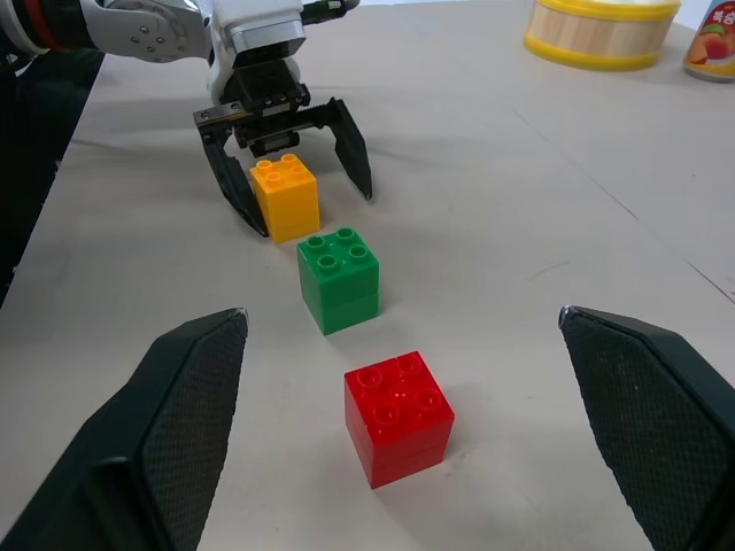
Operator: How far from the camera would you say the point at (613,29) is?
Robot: About 510 millimeters from the camera.
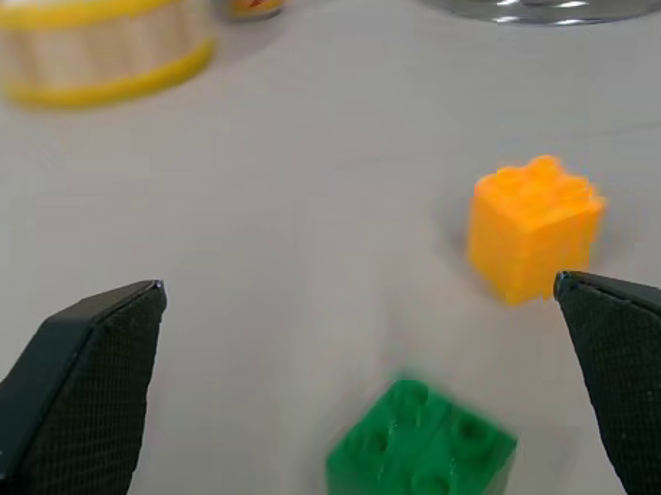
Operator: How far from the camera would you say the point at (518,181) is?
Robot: About 198 millimeters from the camera.
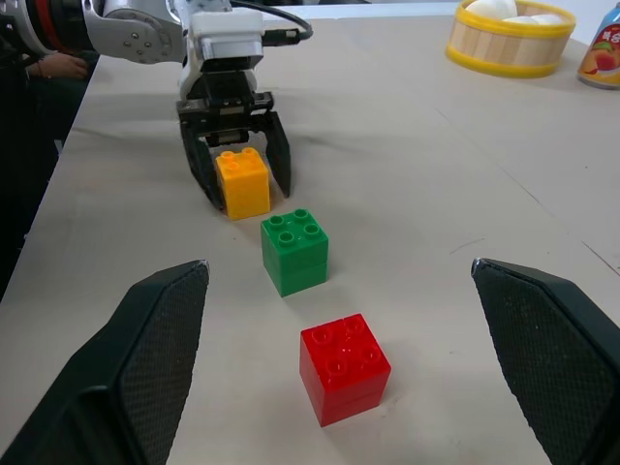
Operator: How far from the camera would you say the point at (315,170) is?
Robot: About 344 millimeters from the camera.
